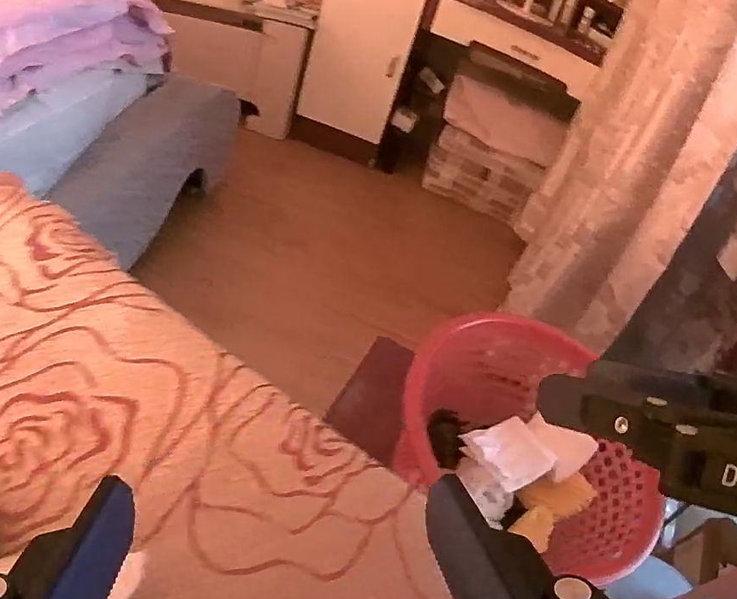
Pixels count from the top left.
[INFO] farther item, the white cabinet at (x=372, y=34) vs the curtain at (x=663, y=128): The white cabinet.
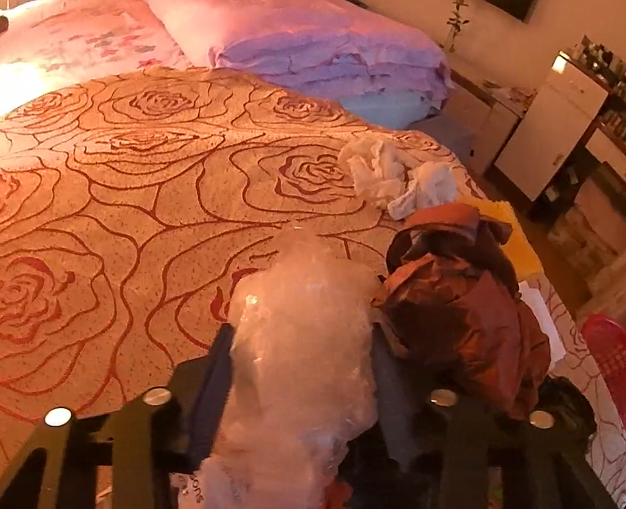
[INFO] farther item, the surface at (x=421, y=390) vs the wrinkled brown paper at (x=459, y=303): The wrinkled brown paper at (x=459, y=303).
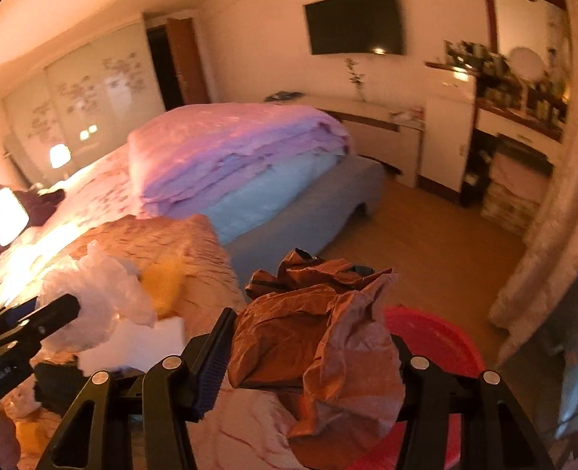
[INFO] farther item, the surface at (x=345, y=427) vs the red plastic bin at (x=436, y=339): The red plastic bin at (x=436, y=339).
